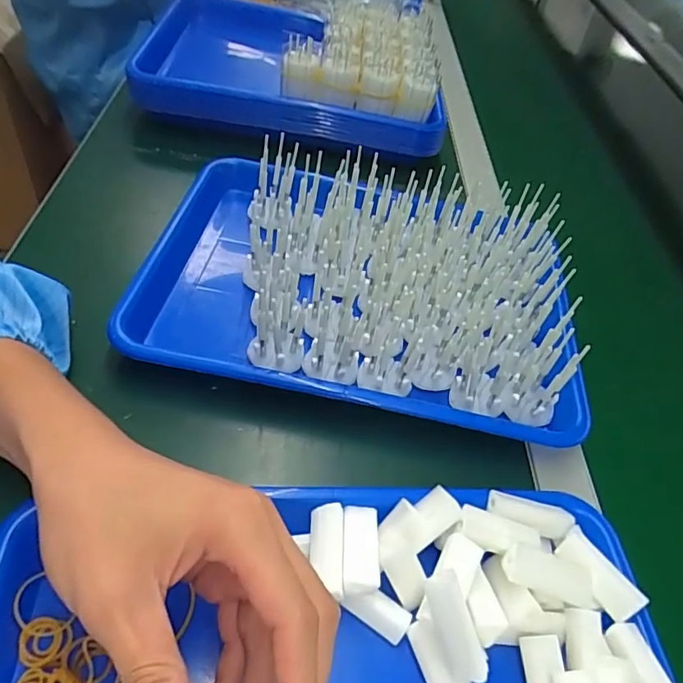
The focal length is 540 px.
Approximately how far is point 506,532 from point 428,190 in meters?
0.297

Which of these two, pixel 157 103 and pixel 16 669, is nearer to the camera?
pixel 16 669

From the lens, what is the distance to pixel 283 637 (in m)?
0.182

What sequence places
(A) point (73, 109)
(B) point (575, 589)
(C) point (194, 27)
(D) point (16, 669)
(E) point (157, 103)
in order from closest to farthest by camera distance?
(D) point (16, 669)
(B) point (575, 589)
(E) point (157, 103)
(C) point (194, 27)
(A) point (73, 109)

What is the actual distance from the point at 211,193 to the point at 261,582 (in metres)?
0.396

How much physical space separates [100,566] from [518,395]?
27.9 cm

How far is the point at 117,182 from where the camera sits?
0.533 metres

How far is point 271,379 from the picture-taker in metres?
0.349

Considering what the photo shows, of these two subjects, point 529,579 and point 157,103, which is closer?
point 529,579

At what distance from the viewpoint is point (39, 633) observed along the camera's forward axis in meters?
0.252

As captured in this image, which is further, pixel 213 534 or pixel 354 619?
pixel 354 619

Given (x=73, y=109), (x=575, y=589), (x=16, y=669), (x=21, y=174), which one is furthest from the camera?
(x=21, y=174)

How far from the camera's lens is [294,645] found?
18.2cm

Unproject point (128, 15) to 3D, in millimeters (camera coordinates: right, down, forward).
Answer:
(-376, -575, 946)

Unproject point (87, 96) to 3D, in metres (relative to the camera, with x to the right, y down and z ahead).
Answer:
(-0.508, -0.490, 1.074)

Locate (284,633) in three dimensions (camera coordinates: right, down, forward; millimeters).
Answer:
(-19, 99, 182)

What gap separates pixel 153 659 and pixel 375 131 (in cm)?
50.9

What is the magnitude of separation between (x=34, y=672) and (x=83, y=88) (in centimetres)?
111.1

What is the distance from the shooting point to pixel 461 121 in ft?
2.198

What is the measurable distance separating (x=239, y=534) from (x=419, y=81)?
494 mm

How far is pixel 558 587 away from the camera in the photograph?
278 millimetres

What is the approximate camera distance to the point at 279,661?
18.0 centimetres

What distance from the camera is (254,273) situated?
41.5 cm
